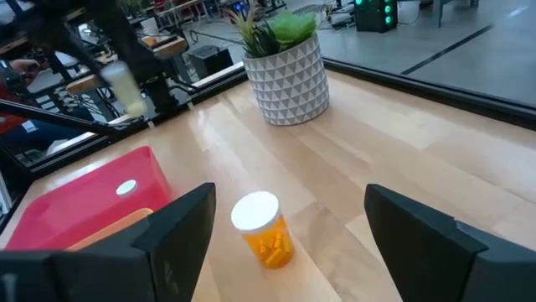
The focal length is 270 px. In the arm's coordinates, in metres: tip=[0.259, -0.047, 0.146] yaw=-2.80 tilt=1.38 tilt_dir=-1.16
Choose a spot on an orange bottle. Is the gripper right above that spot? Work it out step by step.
Orange bottle: at (263, 225)
Spot straight below the gripper: below the image
Gap right in the image ≈ -0.046 m
Gap up in the image ≈ 0.075 m
Image right, in the arm's axes = (cos(yaw), sin(yaw)) = (cos(-2.80), sin(-2.80)) = (-0.942, -0.335)
Image up, in the arm's axes = (-sin(yaw), cos(yaw)) = (0.335, -0.942)
Move = gap right × image right + gap up × image up = -0.046 × (-0.942, -0.335) + 0.075 × (0.335, -0.942) = (0.068, -0.055) m
Goal = tip + move = (0.259, -0.047) + (0.068, -0.055) = (0.327, -0.102) m
Distance to move = √(0.068² + (-0.055)²) = 0.087 m
Lined up (within 0.02 m)? 0.087 ≥ 0.02, so no
